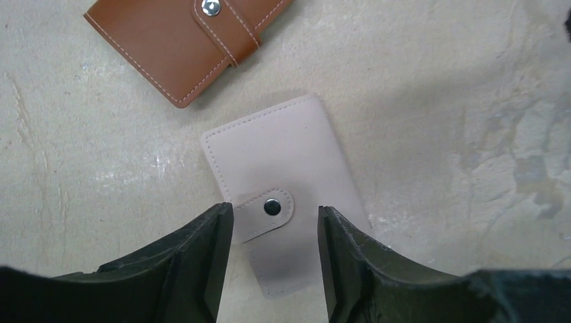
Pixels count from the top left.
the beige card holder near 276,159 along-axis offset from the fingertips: 0.035 meters.
